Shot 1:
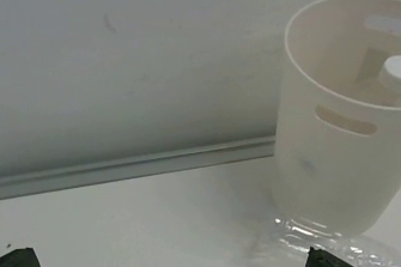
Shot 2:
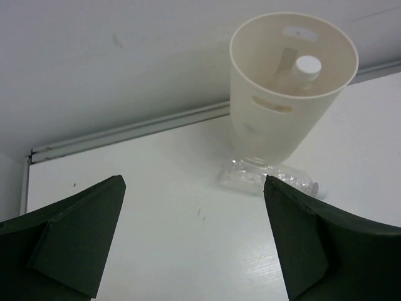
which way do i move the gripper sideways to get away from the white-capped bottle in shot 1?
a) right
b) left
b) left
